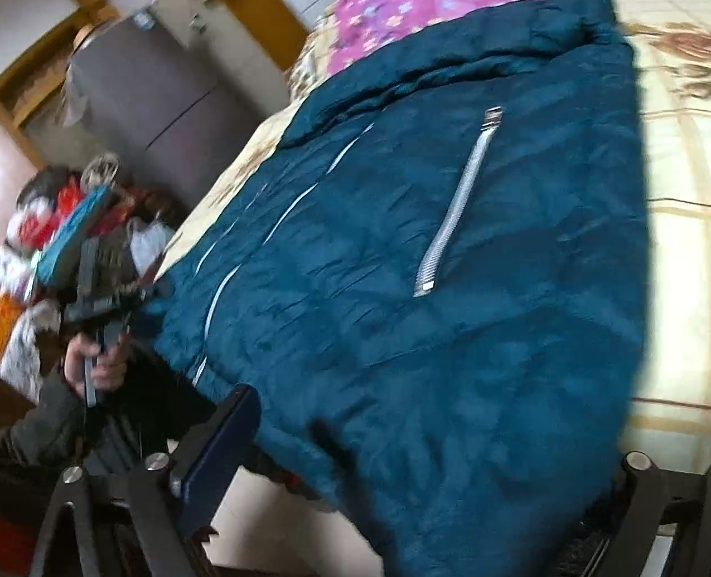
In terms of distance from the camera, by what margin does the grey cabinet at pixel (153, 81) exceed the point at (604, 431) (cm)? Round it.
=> 117
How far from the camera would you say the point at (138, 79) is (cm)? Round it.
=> 117
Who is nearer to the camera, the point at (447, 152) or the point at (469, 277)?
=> point at (469, 277)
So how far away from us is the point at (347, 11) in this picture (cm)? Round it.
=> 84
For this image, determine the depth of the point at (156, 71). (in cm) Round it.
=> 124
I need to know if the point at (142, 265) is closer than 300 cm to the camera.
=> Yes.
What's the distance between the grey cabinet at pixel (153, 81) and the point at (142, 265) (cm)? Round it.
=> 90
